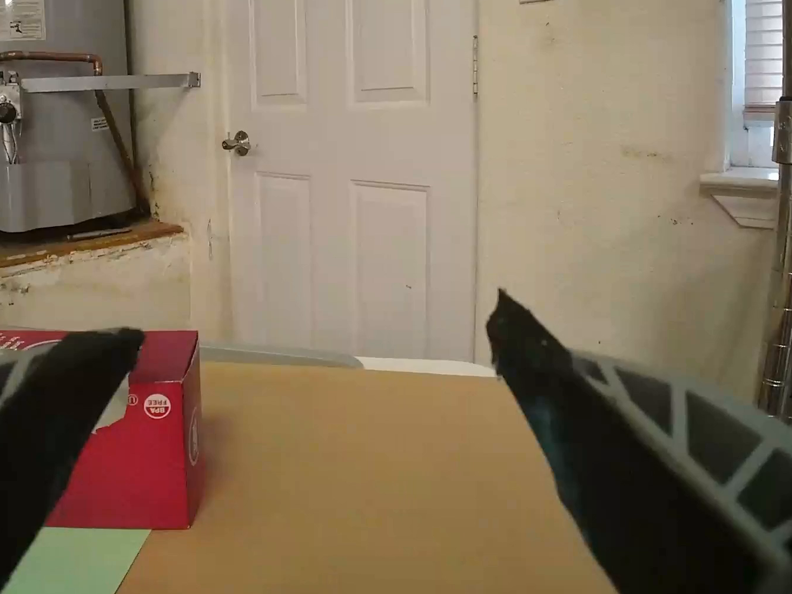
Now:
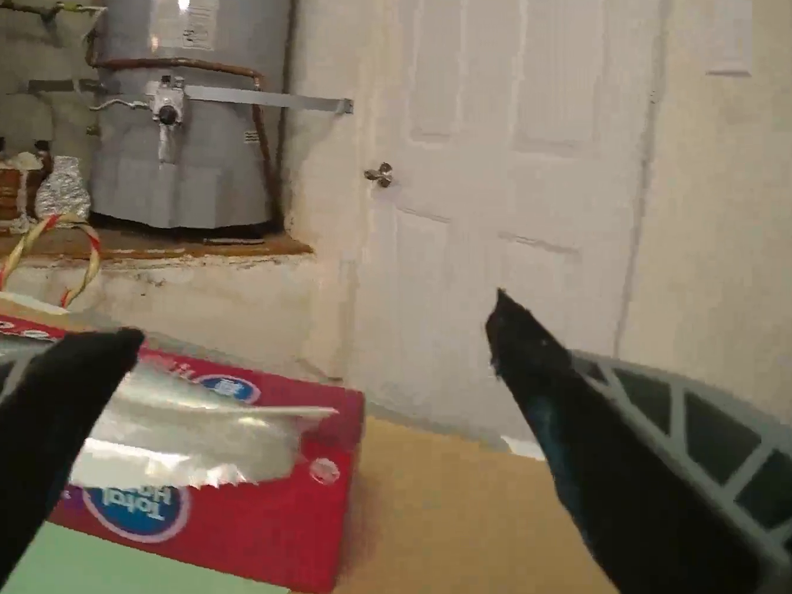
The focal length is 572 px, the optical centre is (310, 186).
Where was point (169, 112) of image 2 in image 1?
[6, 109]
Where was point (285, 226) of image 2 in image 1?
[151, 210]
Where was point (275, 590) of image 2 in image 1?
[135, 532]
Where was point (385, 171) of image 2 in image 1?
[242, 139]
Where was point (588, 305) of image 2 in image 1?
[444, 234]
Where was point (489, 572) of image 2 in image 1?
[344, 477]
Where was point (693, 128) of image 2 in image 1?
[513, 56]
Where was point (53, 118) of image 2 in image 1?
out of view
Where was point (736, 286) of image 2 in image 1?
[570, 194]
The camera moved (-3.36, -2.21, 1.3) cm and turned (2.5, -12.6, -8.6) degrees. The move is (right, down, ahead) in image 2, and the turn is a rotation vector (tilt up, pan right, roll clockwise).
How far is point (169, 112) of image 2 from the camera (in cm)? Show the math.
In image 1: (6, 109)
Lens distortion: too large to triangulate
Estimated depth ≈ 159.1 cm
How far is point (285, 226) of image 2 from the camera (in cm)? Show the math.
In image 1: (151, 210)
Lens distortion: small
Without the rotation = (151, 210) rotated by (-2.5, 12.6, 8.6) degrees = (277, 220)
Shift in x = 277 - 285 = -8 px, too small to triangulate
Estimated depth ≈ 202.2 cm
